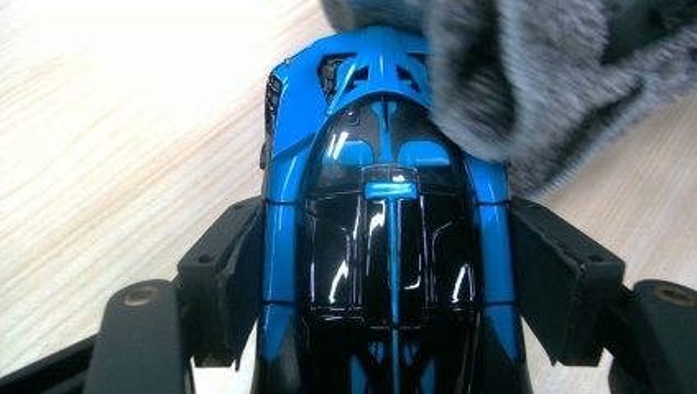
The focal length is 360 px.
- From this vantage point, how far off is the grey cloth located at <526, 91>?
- 0.091 m
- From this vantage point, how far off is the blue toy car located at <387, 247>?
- 0.079 m
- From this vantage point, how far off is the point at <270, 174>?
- 0.085 m
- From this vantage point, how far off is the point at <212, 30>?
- 0.199 m
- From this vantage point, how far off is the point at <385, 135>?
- 0.086 m
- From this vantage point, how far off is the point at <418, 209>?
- 0.081 m
